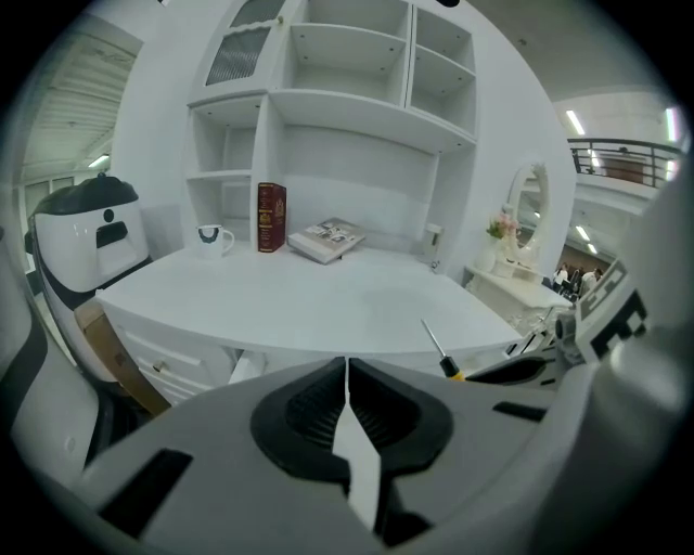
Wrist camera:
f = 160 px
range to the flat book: 54 cm
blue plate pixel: no blue plate in view
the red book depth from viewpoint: 48 cm
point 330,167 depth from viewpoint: 62 cm
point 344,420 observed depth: 23 cm
